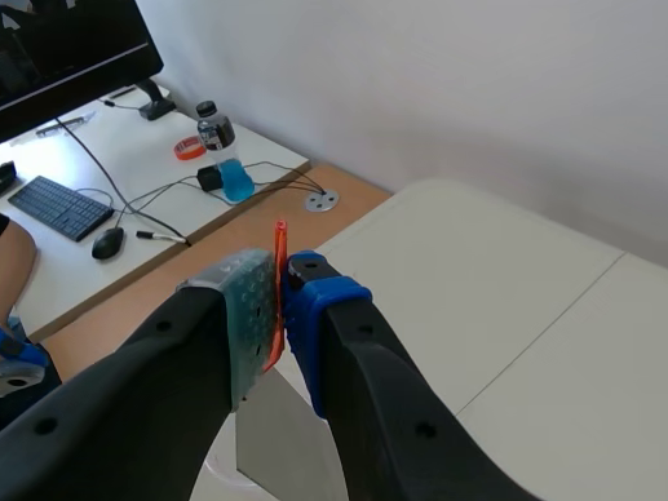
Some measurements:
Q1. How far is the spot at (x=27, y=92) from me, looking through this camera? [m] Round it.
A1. 1.25 metres.

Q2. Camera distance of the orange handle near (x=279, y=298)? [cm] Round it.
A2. 13 centimetres.

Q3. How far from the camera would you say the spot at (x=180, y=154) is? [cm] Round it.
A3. 135 centimetres.

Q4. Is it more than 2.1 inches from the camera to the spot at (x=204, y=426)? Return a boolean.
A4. True

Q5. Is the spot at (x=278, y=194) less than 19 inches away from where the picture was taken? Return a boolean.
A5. False

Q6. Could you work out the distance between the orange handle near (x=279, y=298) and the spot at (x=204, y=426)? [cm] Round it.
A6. 4 centimetres.

